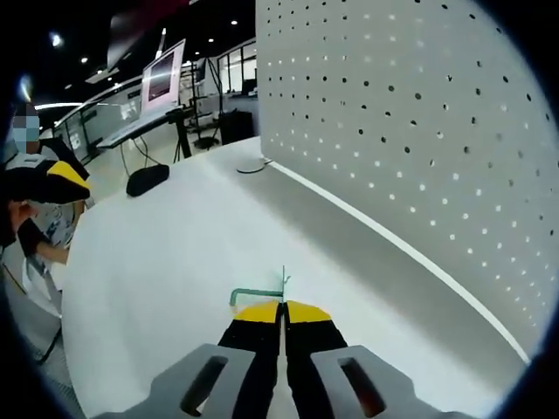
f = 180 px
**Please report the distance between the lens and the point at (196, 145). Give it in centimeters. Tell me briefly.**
The camera is 273.7 cm from the point at (196, 145).

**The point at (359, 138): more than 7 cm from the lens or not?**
yes

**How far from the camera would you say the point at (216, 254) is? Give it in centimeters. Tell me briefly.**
That's 17.4 cm.

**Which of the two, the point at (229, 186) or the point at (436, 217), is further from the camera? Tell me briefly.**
The point at (229, 186) lies farther out.

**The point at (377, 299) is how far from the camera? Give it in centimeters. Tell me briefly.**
13.2 cm, roughly.

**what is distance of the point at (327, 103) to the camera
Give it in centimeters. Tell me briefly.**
That's 17.3 cm.

